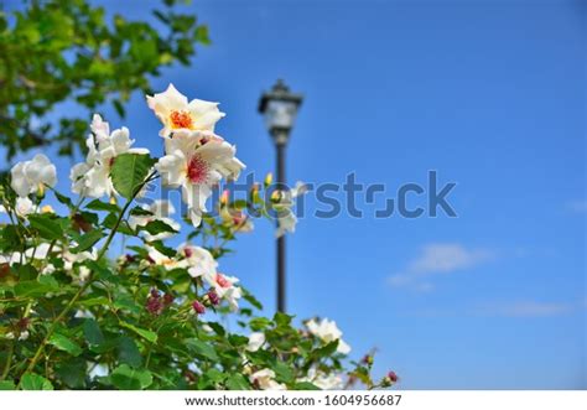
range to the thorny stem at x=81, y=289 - 110.8 cm
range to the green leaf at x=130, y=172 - 107.1 cm
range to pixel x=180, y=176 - 107.8 cm
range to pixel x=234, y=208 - 153.5 cm
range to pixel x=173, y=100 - 112.4 cm
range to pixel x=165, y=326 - 115.2 cm
